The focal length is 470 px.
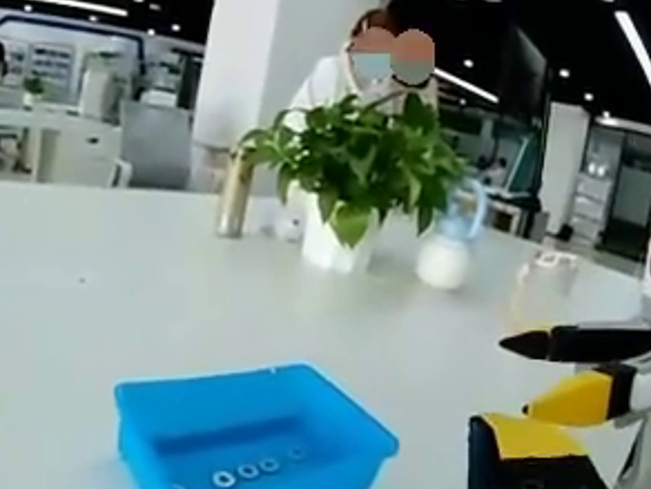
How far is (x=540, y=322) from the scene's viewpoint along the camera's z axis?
0.70 metres

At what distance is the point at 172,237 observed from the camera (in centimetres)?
83.0

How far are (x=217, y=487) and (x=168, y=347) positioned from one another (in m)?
0.20

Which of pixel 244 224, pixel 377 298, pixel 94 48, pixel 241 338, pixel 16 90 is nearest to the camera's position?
pixel 241 338

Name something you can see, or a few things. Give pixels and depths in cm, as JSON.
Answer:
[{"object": "container", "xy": [253, 440], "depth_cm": 35.3}]

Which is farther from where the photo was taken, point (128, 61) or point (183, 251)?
point (128, 61)

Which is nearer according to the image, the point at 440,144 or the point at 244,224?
the point at 440,144

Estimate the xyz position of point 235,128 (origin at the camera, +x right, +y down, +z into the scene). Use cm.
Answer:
(-62.2, -81.1, 318.2)

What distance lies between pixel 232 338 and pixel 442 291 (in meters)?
0.49

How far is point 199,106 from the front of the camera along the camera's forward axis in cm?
352.5

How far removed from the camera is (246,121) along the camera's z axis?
121.54 inches

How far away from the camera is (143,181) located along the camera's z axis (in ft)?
8.24

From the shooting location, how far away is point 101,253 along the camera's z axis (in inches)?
25.88

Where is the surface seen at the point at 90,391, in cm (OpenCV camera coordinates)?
(-19.1, 13.1, 35.0)

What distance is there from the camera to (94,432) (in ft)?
1.00

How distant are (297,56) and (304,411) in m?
3.02

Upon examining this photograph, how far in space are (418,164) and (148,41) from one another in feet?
15.80

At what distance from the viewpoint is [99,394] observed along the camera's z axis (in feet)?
1.15
